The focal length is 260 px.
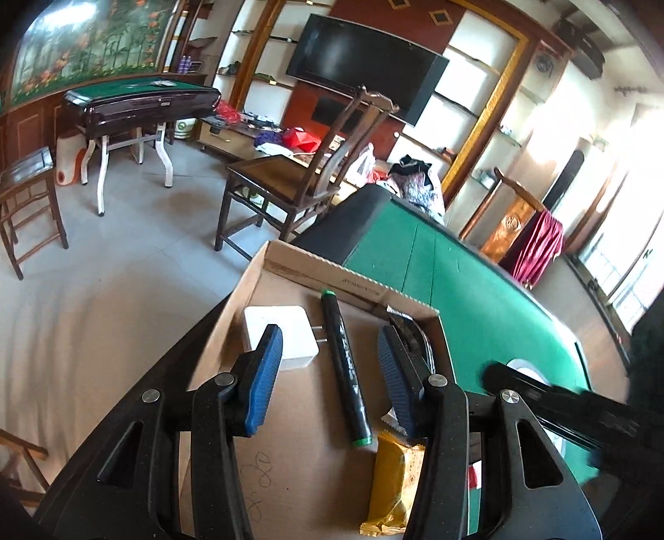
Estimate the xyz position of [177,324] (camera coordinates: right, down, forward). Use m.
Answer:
(-0.642, 0.223, 0.940)

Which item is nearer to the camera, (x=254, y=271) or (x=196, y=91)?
(x=254, y=271)

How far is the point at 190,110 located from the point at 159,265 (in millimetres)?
903

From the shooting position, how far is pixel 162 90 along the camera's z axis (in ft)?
2.899

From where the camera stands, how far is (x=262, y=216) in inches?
46.18

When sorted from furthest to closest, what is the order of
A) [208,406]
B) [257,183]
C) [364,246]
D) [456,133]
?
1. [456,133]
2. [257,183]
3. [364,246]
4. [208,406]

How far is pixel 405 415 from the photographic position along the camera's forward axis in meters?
0.072

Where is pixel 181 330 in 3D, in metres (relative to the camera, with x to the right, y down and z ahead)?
(-0.619, 0.248, 0.928)

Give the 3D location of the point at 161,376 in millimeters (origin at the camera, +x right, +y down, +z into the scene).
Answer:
(-125, 78, 150)

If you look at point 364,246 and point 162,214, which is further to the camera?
point 162,214

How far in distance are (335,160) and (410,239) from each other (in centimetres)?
66.3

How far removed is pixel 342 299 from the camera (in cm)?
26.8

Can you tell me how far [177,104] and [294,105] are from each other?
1369 millimetres

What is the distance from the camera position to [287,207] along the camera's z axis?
3.253ft

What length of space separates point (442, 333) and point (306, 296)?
15.3 centimetres

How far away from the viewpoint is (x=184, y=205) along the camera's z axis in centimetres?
147.0

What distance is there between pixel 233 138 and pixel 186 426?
7.876 feet

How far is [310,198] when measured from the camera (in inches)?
41.23

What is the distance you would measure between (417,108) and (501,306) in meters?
1.835

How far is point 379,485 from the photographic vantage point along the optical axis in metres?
0.135

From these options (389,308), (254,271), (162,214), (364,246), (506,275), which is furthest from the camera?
(162,214)

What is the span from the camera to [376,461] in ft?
0.506

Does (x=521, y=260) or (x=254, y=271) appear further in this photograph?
(x=521, y=260)
